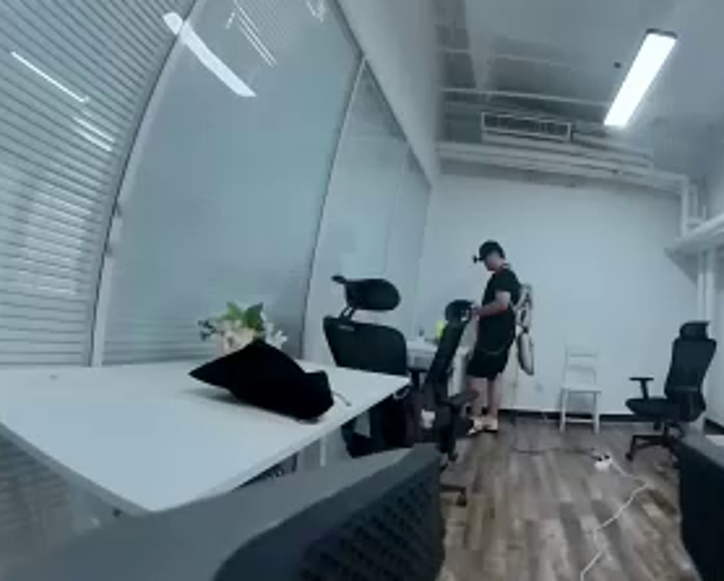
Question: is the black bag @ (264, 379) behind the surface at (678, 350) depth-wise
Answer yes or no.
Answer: No

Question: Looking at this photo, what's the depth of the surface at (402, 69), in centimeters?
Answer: 266.7 centimeters

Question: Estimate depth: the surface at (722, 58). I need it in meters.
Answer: 1.793 meters

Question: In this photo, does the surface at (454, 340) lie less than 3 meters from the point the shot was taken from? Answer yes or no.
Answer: Yes

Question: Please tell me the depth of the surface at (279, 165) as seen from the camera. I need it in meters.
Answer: 1.679 meters

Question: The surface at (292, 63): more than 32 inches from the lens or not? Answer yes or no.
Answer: Yes

